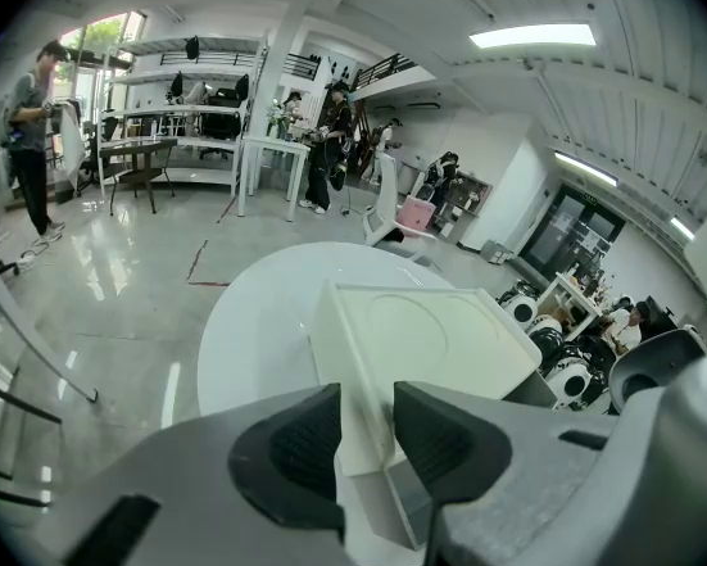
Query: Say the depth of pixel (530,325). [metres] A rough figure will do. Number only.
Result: 1.5
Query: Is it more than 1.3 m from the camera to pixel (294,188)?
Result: Yes
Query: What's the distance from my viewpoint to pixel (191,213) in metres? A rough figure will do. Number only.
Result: 1.6
